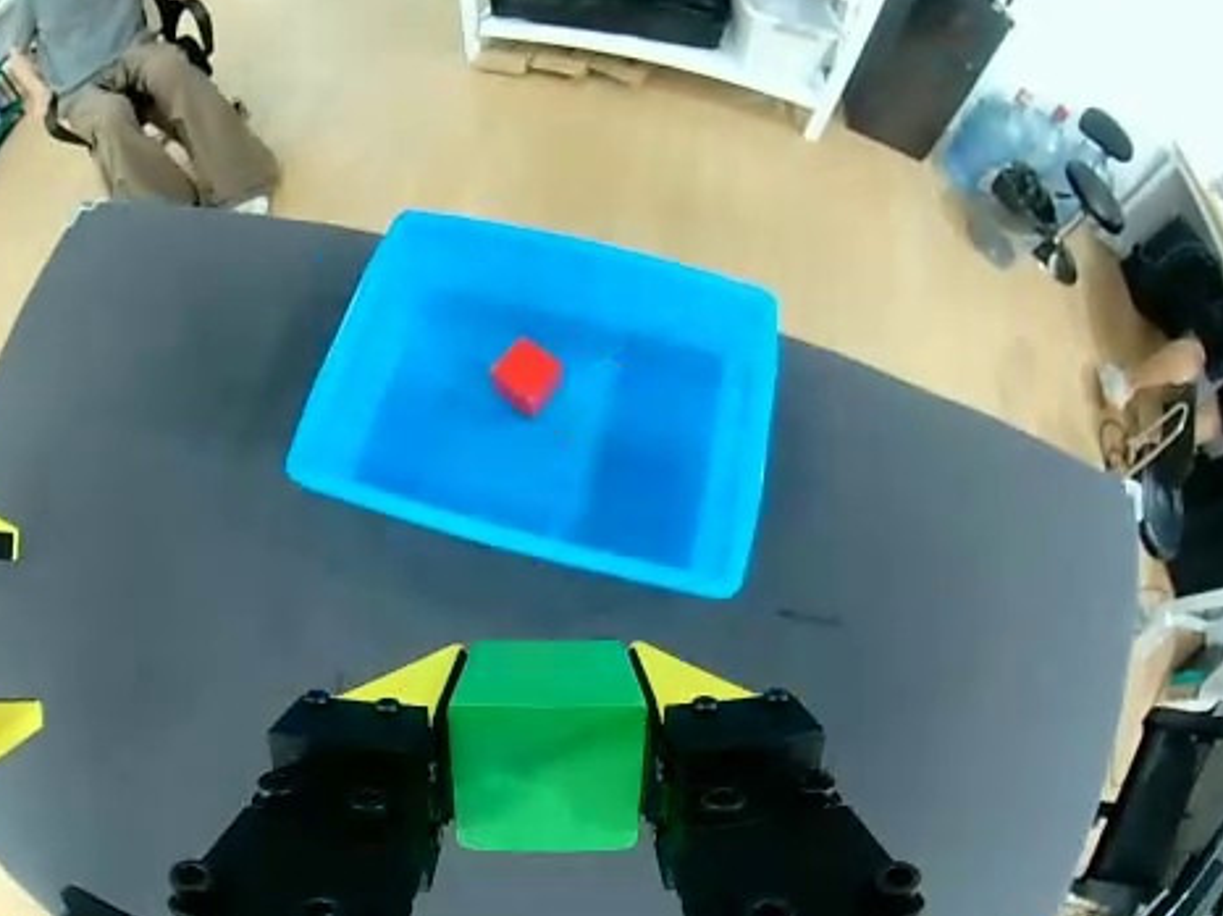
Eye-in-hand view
**how wide the red cube at [528, 371] is?
1: 37 mm
2: 24 mm
3: 58 mm
4: 15 mm**
1

**Which object, the red cube at [528, 371] or the green cube at [544, 749], has more distance to the camera?
1: the green cube
2: the red cube**
2

